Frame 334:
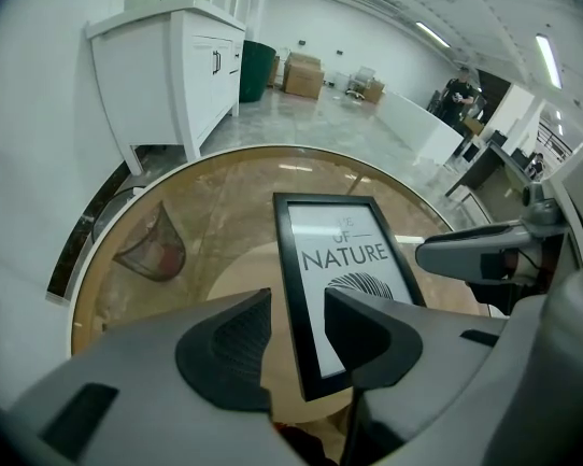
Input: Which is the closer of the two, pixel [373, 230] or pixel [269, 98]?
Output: pixel [373, 230]
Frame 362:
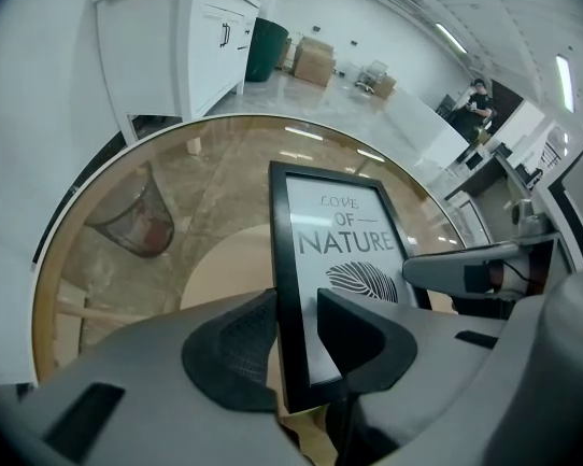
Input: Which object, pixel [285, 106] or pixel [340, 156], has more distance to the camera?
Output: pixel [285, 106]
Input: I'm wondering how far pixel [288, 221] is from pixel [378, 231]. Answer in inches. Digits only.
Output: 3.3
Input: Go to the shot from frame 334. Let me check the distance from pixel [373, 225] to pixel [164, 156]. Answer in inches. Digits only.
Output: 47.6
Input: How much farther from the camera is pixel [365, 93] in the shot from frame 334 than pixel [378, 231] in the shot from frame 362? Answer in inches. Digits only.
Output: 121.8
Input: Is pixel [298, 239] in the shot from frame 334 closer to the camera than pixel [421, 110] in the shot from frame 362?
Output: Yes
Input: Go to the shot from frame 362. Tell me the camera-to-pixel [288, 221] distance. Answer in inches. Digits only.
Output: 4.7
